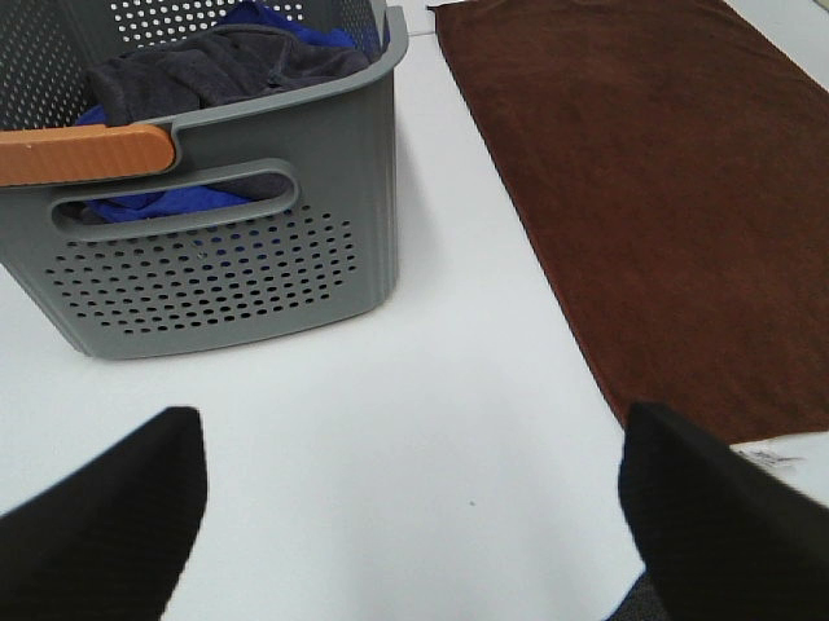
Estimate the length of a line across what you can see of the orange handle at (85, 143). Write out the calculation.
Physical size ≈ 2.4 cm
Endpoints: (84, 125), (88, 178)
Apparent size = √((88 − 84)² + (178 − 125)²) = 53 px
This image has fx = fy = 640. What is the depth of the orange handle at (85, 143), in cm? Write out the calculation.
Distance = focal length × physical size / apparent size = 640 × 2.4 / 53 = 29.0 cm
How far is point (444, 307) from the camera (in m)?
0.458
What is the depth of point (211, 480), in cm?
37.8
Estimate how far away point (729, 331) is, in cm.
43.6
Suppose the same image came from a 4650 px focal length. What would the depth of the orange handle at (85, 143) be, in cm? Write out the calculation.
Distance = focal length × physical size / apparent size = 4650 × 2.4 / 53 = 210.6 cm
